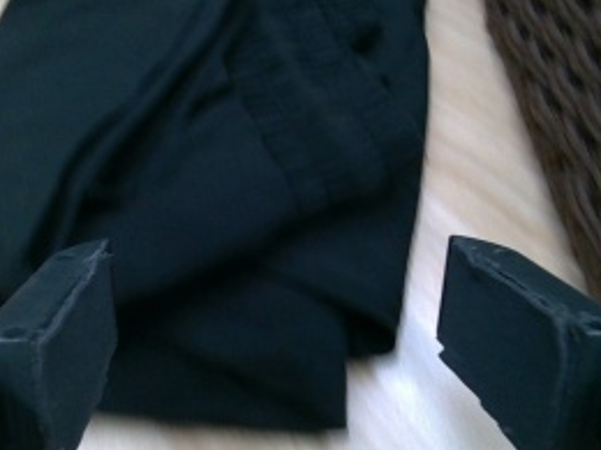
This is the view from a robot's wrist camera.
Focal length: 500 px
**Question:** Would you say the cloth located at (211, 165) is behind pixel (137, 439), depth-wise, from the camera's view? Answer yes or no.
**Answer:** Yes.

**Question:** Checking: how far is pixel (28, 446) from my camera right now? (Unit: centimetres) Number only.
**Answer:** 6.2

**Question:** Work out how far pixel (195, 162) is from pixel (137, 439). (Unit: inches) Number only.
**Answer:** 3.7

